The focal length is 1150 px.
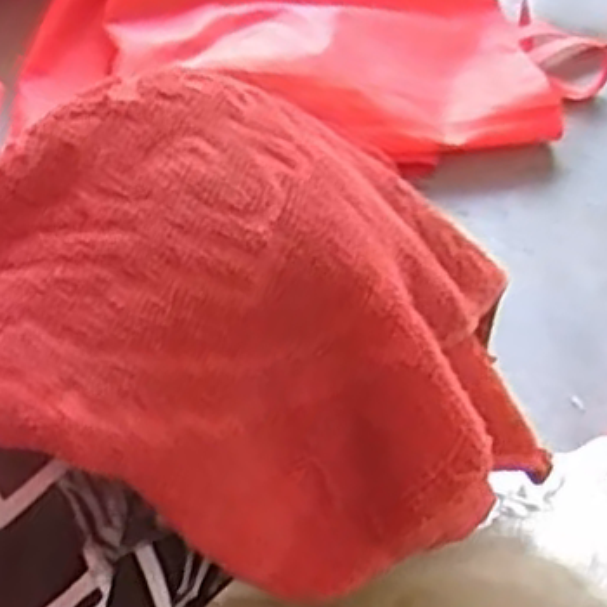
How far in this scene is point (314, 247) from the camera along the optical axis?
0.330 meters

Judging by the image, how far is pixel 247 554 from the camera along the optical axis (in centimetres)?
34.5

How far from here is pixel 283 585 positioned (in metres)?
0.378

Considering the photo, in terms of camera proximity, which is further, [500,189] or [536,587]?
[500,189]

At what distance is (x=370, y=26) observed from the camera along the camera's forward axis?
3.544 ft

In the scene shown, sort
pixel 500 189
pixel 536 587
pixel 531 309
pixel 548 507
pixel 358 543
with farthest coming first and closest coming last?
pixel 500 189 → pixel 531 309 → pixel 548 507 → pixel 536 587 → pixel 358 543

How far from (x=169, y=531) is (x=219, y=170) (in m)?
0.107

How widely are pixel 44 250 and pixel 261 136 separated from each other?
0.076 metres

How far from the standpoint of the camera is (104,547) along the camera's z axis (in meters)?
0.319

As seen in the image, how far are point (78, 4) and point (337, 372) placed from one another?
33.91 inches

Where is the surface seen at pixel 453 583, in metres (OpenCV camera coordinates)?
(0.066, 0.124, 0.510)

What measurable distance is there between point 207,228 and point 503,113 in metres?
0.746

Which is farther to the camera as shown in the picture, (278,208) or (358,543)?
(358,543)

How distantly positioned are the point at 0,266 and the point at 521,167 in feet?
2.535

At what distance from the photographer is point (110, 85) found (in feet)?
1.154

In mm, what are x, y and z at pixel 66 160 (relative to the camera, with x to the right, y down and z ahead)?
(-71, -43, 339)

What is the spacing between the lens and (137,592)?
0.335 m

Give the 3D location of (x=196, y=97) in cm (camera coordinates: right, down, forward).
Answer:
(-3.3, -6.4, 35.7)

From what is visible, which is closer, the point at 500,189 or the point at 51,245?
the point at 51,245

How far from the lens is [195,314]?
0.319 meters

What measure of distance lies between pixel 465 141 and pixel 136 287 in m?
0.751

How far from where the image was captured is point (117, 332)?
0.314 meters

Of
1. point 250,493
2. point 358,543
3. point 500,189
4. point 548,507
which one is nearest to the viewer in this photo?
point 250,493
